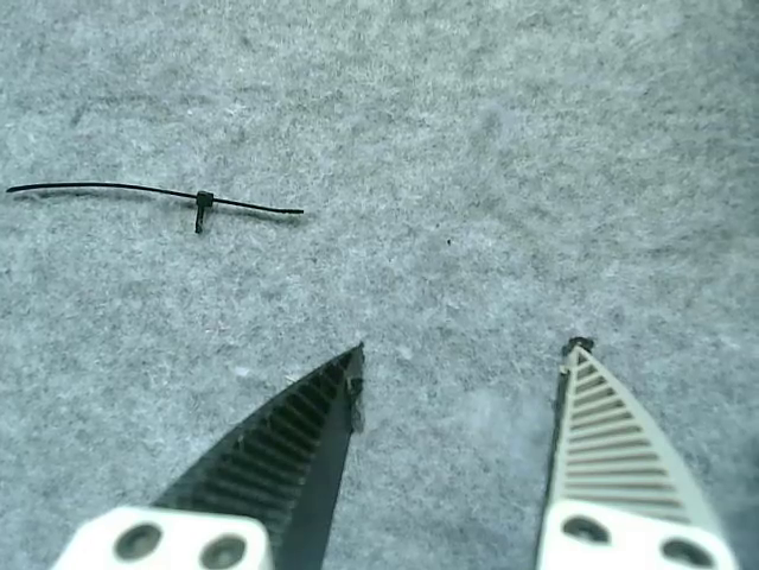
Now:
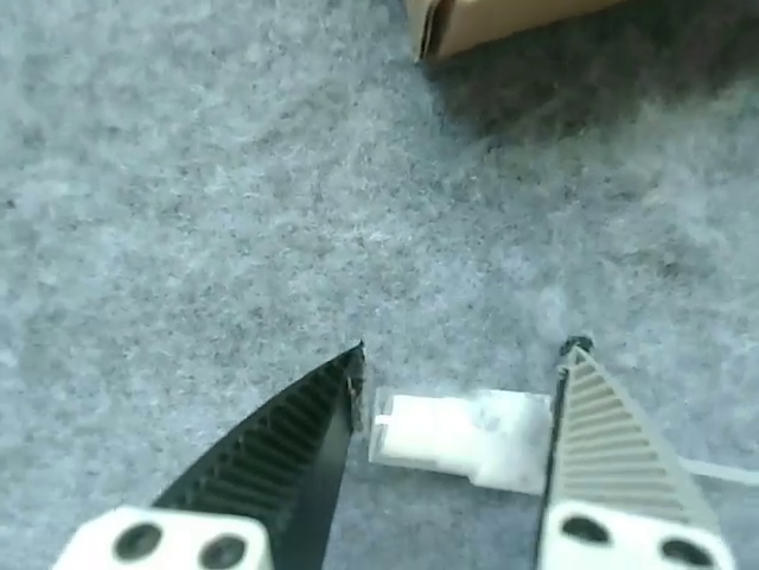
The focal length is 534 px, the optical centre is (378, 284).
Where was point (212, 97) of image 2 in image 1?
[627, 211]
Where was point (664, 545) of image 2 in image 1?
on the gripper
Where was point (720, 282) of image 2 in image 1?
out of view
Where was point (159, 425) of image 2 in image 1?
[494, 448]
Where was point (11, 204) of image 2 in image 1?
[445, 243]
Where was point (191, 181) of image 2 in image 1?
[590, 263]
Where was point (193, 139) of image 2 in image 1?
[602, 235]
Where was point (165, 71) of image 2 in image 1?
[597, 185]
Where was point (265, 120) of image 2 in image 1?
[663, 236]
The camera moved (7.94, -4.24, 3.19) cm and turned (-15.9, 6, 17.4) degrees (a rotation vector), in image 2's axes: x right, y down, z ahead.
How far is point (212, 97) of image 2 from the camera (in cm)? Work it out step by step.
In image 1: (627, 211)
Lens distortion: small
Without the rotation = (627, 211) rotated by (15.9, -6, -17.4) degrees = (525, -11)
Disparity in x = 525 - 212 = 313 px
Pixels from centre = 525 - 378 = 147 px
Depth = (focal length · move right - pixels from centre · move ahead) / disparity = (534 · 7.94 - 147 · 3.19) / 313 = (4239.96 - 468.93) / 313 = 3771.03 / 313 = 12.0 cm
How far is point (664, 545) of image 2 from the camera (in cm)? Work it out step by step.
In image 1: it moves with the camera, so can't triangulate
Estimated depth ≈ 7.1 cm
